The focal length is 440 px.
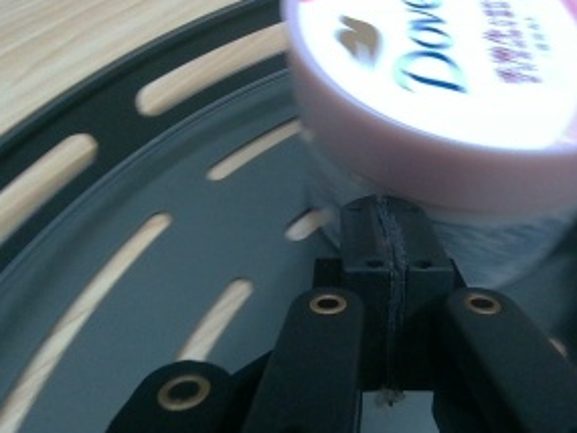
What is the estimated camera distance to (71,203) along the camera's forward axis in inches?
6.50

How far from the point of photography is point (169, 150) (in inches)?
6.98

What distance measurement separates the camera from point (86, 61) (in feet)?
0.706

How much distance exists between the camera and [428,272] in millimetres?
72

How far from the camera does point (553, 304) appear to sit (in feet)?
0.428

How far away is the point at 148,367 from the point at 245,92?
115 mm

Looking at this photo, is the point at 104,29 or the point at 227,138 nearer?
the point at 227,138

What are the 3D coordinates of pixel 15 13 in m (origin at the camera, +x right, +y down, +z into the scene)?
(-0.138, -0.104, 0.242)

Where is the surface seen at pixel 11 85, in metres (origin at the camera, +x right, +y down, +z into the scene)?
(-0.122, -0.058, 0.210)

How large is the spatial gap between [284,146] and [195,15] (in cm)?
10.2

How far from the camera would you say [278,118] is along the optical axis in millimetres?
183

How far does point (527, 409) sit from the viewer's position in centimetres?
4.6

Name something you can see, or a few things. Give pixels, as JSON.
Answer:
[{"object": "jar", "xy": [484, 81]}]

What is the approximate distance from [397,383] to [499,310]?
0.024 meters

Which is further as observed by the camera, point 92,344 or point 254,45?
point 254,45

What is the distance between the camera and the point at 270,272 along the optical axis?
14.7 cm

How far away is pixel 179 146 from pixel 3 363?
3.58 inches

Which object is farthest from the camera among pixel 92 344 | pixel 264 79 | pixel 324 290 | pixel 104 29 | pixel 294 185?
pixel 104 29
